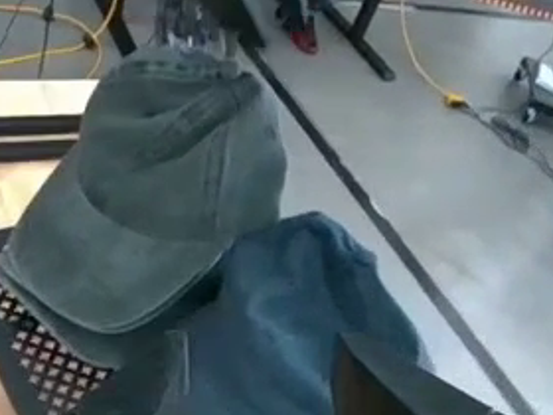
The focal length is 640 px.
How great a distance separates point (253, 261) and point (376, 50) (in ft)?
10.982

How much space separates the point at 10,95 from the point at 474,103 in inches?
120.27

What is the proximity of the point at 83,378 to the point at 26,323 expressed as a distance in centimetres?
6.6

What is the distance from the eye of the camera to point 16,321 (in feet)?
1.579

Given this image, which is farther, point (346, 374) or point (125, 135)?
point (125, 135)

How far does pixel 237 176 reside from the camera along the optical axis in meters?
0.493

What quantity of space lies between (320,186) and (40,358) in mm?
2129

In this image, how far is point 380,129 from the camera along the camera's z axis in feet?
10.044

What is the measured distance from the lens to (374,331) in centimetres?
40.5

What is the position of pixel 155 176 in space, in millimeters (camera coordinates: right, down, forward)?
(-93, -23, 478)

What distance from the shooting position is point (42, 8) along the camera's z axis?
285.6 centimetres

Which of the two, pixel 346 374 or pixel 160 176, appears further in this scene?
pixel 160 176

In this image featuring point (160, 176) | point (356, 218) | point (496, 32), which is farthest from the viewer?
point (496, 32)

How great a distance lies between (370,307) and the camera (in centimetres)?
41.0

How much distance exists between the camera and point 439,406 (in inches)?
3.01

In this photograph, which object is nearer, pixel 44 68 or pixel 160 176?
pixel 160 176

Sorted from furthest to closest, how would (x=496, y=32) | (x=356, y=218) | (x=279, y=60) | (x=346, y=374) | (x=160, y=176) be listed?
(x=496, y=32) > (x=279, y=60) > (x=356, y=218) > (x=160, y=176) > (x=346, y=374)

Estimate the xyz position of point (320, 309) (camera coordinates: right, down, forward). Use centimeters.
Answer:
(2.8, 6.7, 42.1)

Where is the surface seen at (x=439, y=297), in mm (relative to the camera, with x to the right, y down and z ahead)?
(564, 319, 2302)

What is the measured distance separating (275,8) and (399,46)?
11.621 ft

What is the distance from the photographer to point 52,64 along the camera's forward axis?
256.3 centimetres

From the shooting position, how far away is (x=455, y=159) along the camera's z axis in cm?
308.0

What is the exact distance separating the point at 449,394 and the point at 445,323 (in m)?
2.235
